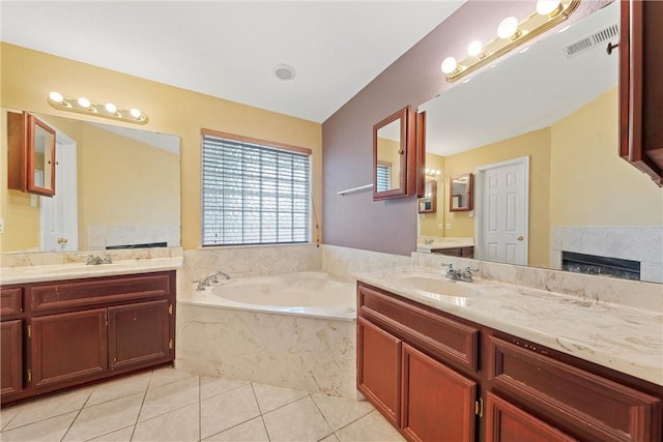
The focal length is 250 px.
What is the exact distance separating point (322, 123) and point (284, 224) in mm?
1387

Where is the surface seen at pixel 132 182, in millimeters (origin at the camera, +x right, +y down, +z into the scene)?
(-1830, -352, 2256)

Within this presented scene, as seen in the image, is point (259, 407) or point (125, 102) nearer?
point (259, 407)

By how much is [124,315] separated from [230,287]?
31.3 inches

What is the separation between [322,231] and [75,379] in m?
2.40

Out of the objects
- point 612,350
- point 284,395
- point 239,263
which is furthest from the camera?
point 239,263

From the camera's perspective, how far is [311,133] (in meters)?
3.15

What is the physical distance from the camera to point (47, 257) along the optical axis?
1940mm

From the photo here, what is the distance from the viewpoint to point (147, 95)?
2295mm

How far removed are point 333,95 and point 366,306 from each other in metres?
2.12

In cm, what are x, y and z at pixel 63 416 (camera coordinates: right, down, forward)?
(-160, 117, 146)

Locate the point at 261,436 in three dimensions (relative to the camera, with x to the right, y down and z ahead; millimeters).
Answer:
(-383, 1180, 1346)

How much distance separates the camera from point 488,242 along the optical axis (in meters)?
1.42

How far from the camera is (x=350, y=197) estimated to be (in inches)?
104

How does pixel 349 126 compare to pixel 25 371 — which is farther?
pixel 349 126

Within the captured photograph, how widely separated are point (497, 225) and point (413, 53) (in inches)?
56.2

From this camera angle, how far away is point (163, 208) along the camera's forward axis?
2350 mm

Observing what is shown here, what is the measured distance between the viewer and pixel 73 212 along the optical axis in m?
2.04

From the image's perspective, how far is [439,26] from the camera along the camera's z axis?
1678 mm

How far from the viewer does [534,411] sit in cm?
77

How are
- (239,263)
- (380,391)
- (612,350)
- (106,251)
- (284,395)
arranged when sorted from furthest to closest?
(239,263), (106,251), (284,395), (380,391), (612,350)

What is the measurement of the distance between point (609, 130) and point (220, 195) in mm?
2886

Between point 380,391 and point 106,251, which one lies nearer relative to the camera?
point 380,391
